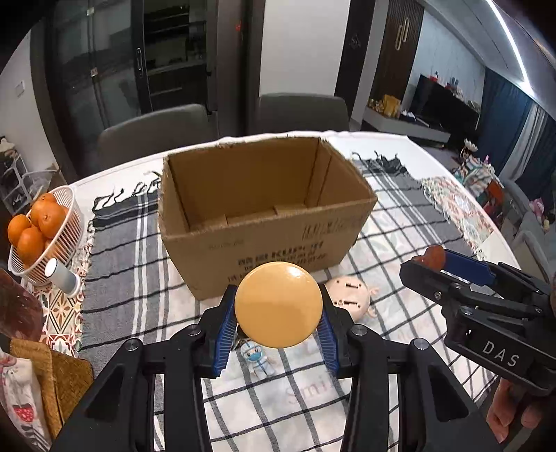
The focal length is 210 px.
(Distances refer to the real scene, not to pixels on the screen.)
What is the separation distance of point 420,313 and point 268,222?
0.31m

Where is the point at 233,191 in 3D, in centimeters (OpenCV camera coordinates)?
(-6.6, -7.1, 32.7)

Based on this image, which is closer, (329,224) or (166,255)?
(329,224)

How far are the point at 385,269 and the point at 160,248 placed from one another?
392 millimetres

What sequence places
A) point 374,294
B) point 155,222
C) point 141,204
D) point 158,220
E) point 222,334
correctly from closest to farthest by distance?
point 222,334, point 158,220, point 374,294, point 155,222, point 141,204

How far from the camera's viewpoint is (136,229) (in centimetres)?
34.7

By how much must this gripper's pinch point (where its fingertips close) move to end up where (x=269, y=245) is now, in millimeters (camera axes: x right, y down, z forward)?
(-6, -26, 86)

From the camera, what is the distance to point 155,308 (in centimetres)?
26.4

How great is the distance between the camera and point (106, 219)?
1.172 ft

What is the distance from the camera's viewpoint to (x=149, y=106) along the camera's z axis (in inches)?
40.62

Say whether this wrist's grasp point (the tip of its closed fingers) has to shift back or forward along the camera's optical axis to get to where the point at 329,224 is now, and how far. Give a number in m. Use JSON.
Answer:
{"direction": "forward", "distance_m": 0.091}

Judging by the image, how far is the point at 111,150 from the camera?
46.1cm

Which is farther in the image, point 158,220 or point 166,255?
point 166,255

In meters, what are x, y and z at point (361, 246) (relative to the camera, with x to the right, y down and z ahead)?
(0.155, 0.018, 0.364)

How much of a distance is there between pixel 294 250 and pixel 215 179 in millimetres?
158

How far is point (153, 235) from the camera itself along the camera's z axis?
13.51 inches

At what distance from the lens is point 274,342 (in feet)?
0.28

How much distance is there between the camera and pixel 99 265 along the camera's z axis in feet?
0.95

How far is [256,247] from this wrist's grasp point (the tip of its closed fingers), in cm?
8.8

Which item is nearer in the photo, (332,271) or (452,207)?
(332,271)

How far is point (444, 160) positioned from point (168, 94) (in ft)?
14.01

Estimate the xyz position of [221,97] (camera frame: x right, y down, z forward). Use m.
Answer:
(-0.402, -1.023, 1.303)

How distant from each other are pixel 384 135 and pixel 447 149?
3631mm

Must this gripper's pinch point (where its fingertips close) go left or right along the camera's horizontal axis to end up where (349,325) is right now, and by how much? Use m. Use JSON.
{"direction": "right", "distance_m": 0.031}

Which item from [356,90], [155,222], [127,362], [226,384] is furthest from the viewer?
[356,90]

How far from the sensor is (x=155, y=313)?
25.9 cm

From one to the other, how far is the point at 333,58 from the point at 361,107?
1.58 metres
